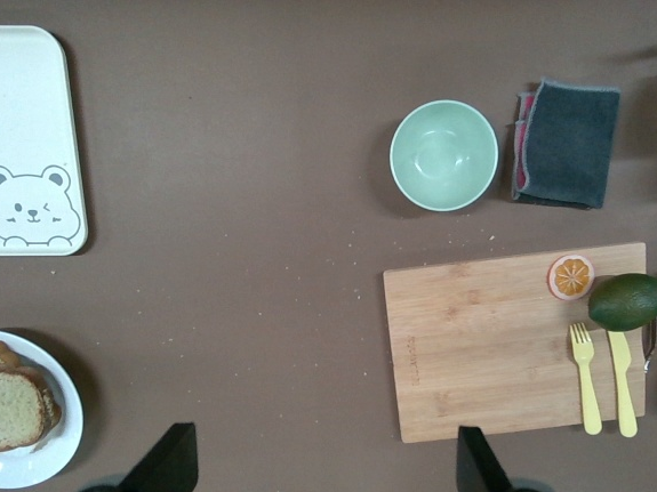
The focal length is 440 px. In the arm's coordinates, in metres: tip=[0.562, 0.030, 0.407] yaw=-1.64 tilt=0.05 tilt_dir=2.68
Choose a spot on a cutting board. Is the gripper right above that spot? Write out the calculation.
Cutting board: at (478, 328)
Where the gripper would land: (354, 270)
Gap right in the picture ~ 0.158 m
Gap up in the picture ~ -0.073 m
Picture right, in the arm's axes = (cos(yaw), sin(yaw)) = (cos(-1.64), sin(-1.64)) = (-0.069, -0.998)
Picture up, in the arm's axes = (-sin(yaw), cos(yaw)) = (0.998, -0.069)
Move = gap right * picture right + gap up * picture up = 0.158 * (-0.069, -0.998) + (-0.073) * (0.998, -0.069) = (-0.084, -0.153) m
Goal = tip + move = (0.562, 0.030) + (-0.084, -0.153) = (0.478, -0.123) m
Distance to move = sqrt((-0.084)**2 + (-0.153)**2) = 0.175 m
Lined up (within 0.02 m)? 0.175 >= 0.02, so no
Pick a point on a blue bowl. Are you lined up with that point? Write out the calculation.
Blue bowl: at (445, 142)
Where the gripper would land: (354, 270)
Gap right in the picture ~ 0.109 m
Gap up in the picture ~ 0.157 m
Picture right, in the arm's axes = (cos(yaw), sin(yaw)) = (cos(-1.64), sin(-1.64)) = (-0.069, -0.998)
Picture up, in the arm's axes = (-sin(yaw), cos(yaw)) = (0.998, -0.069)
Move = gap right * picture right + gap up * picture up = 0.109 * (-0.069, -0.998) + 0.157 * (0.998, -0.069) = (0.149, -0.120) m
Goal = tip + move = (0.562, 0.030) + (0.149, -0.120) = (0.711, -0.090) m
Distance to move = sqrt(0.149**2 + (-0.120)**2) = 0.191 m
Lined up (within 0.02 m)? 0.191 >= 0.02, so no
